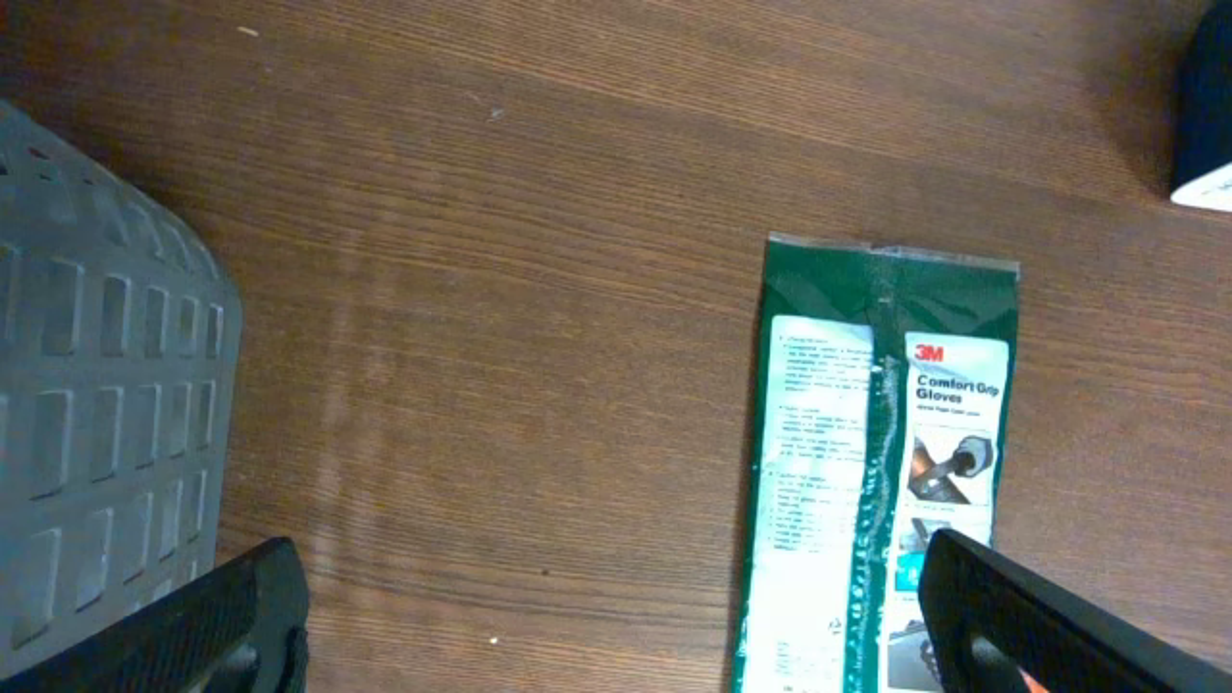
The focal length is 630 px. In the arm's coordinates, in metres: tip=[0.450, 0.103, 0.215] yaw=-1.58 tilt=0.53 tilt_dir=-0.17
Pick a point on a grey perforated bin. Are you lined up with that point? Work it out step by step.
Grey perforated bin: pixel (118, 289)
Spot straight below the gripper: (574, 444)
Error right in the image ≈ -0.151 m
Error up in the image ≈ 0.058 m
Image right, in the arm's axes = (cos(yaw), sin(yaw)) = (cos(-1.58), sin(-1.58)) = (-0.009, -1.000)
Image up, in the arm's axes = (-sin(yaw), cos(yaw)) = (1.000, -0.009)
Move = error right × image right + error up × image up = -0.151 × (-0.009, -1.000) + 0.058 × (1.000, -0.009) = (0.059, 0.150) m
Target = tip + move = (0.450, 0.103) + (0.059, 0.150) = (0.509, 0.253) m
Length of the move = √(0.059² + 0.150²) = 0.161 m
Lined up (within 0.02 m)? 0.161 ≥ 0.02, so no
